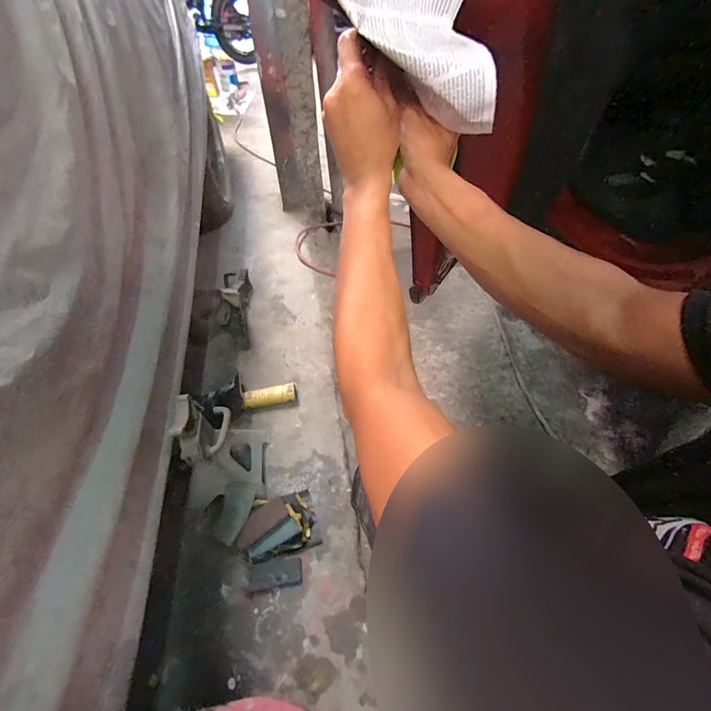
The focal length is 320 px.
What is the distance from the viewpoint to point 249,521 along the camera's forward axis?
27.59 inches

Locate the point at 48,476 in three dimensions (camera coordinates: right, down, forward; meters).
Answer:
(-0.363, 0.143, 0.381)

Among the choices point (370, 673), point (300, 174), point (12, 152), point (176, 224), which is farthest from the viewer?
point (300, 174)

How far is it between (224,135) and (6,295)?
2409 millimetres

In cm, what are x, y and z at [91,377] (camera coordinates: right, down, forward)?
(-39.1, 3.3, 47.8)

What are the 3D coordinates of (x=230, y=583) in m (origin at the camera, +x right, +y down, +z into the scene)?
(-0.255, 0.466, 0.657)

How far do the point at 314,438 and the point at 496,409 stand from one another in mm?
539

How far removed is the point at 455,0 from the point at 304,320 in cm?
93.3

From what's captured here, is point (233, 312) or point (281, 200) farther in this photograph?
point (281, 200)

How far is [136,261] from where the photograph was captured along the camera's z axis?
2.062ft

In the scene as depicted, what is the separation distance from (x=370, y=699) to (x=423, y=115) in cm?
87.6

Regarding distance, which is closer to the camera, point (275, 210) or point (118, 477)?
point (118, 477)

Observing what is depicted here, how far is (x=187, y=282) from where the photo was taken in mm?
854

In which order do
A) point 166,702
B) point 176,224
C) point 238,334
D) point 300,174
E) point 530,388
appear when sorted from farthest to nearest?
point 300,174 → point 238,334 → point 530,388 → point 176,224 → point 166,702

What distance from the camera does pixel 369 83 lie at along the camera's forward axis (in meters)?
0.296

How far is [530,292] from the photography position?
0.306 meters

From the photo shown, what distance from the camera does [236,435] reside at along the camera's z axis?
0.764m

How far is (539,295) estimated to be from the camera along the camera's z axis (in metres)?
0.302

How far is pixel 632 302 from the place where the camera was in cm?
27.0

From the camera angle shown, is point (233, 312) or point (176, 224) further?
point (233, 312)

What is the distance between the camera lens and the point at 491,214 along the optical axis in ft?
1.058

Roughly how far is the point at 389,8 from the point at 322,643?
0.884 m

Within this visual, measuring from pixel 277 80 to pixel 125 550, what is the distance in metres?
1.539
